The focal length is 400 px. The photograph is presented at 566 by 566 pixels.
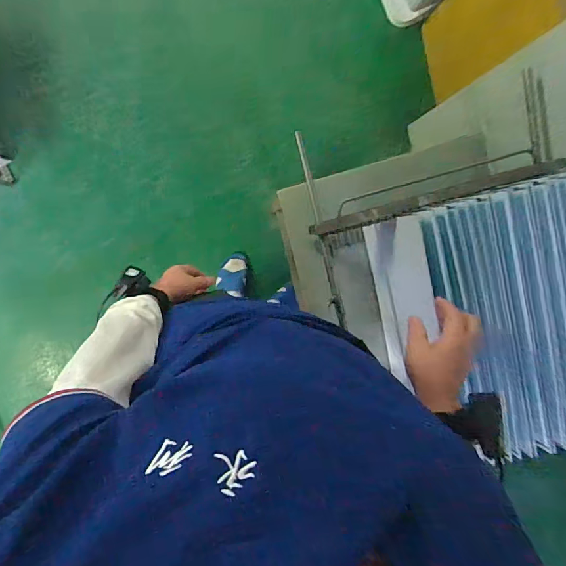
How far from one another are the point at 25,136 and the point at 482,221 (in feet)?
4.640

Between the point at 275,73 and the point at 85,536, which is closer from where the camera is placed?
the point at 85,536

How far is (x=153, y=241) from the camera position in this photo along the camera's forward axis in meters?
1.520

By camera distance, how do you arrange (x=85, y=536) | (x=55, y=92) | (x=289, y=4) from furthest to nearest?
(x=289, y=4) → (x=55, y=92) → (x=85, y=536)

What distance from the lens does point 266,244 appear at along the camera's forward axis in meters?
1.525

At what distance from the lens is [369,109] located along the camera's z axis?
1.597 metres

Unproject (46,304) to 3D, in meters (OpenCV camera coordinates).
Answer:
(-0.935, 0.088, 1.437)

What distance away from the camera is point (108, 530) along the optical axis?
6.98 inches

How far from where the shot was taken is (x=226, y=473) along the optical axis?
0.698 ft

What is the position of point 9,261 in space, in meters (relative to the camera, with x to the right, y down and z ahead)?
(-1.023, -0.079, 1.350)

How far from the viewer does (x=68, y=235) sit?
1.420 m

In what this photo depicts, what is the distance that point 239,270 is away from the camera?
136.7 cm

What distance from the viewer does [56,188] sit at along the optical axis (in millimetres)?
1350

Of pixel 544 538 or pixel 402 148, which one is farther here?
pixel 402 148

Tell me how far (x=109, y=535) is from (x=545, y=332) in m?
0.683

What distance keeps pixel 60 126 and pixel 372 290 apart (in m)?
1.194

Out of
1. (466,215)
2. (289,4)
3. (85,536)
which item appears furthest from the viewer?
(289,4)

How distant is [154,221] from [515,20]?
1180 millimetres

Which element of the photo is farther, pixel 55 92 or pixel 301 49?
pixel 301 49

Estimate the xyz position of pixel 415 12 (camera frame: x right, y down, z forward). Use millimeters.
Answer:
(381, -812, 1346)

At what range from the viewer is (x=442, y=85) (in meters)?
1.381

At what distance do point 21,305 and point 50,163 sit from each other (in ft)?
1.799

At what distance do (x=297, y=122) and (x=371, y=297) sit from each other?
1.024 meters
